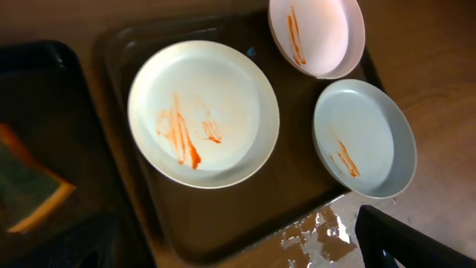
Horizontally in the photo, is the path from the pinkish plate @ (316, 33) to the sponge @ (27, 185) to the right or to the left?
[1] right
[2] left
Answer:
[2]
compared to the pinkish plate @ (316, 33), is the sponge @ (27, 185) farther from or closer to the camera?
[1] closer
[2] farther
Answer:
[1]
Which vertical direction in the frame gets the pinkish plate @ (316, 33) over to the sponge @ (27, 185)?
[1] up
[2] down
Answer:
[2]
